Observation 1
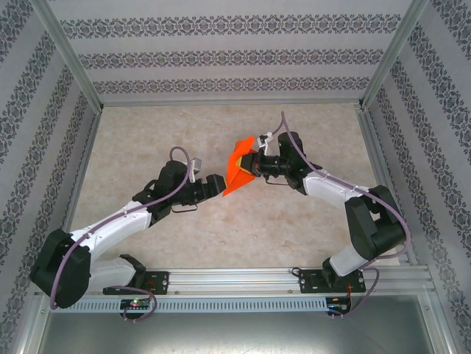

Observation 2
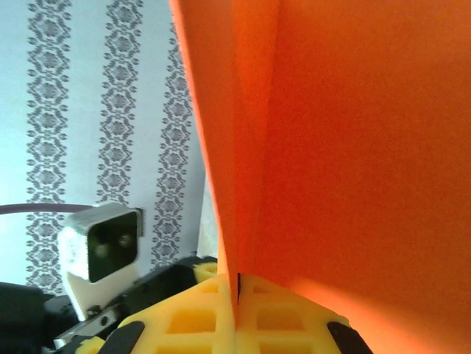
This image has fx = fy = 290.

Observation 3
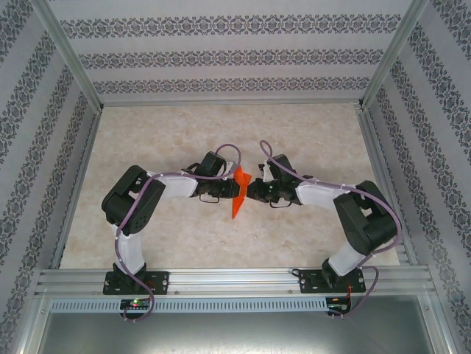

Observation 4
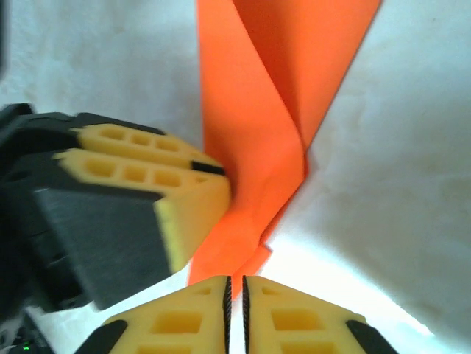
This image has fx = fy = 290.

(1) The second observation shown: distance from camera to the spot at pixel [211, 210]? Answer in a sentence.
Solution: The spot at pixel [211, 210] appears at a camera distance of 64.2 cm.
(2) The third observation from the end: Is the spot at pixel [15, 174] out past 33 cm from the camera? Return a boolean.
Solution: True
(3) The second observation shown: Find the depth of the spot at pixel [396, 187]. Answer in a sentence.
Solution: From where the picture was taken, the spot at pixel [396, 187] is about 11.1 cm away.
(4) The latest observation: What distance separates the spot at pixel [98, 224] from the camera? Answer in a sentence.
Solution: The spot at pixel [98, 224] sits 9.2 cm from the camera.
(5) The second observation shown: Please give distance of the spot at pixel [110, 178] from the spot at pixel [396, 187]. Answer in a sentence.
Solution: The Euclidean distance from the spot at pixel [110, 178] to the spot at pixel [396, 187] measures 65.4 cm.
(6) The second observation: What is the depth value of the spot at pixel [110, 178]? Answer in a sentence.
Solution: Looking through the camera, the spot at pixel [110, 178] is about 66.3 cm away.
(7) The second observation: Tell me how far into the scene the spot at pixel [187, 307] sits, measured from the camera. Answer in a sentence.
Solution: The picture puts the spot at pixel [187, 307] at a depth of 7.1 cm.
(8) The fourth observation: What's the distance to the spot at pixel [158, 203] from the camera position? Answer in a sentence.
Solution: The spot at pixel [158, 203] appears at a camera distance of 9.3 cm.
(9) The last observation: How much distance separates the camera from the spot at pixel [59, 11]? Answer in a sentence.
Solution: The range from the camera to the spot at pixel [59, 11] is 23.7 cm.
